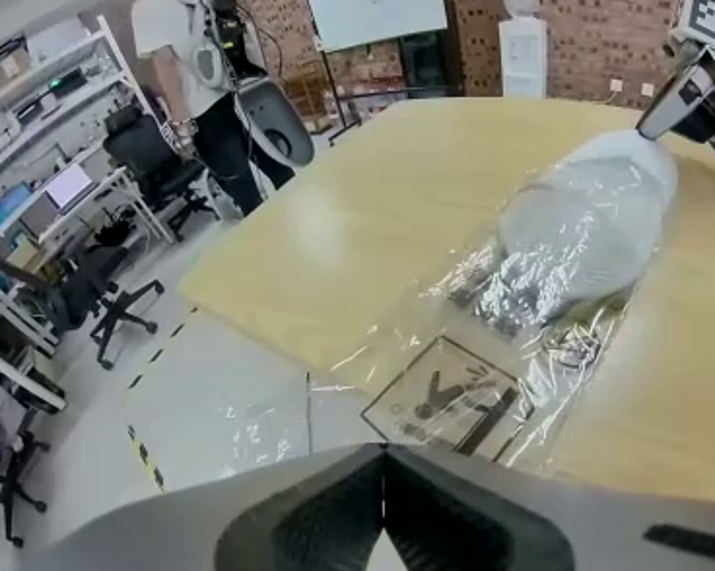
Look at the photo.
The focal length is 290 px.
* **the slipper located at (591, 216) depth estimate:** 189 mm
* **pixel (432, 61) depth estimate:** 1981 mm
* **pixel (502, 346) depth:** 168 mm
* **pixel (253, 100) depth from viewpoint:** 1218 mm
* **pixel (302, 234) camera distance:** 324 mm
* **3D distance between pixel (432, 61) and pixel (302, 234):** 2477 mm
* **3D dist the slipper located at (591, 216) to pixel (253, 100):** 1466 mm
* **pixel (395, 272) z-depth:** 239 mm
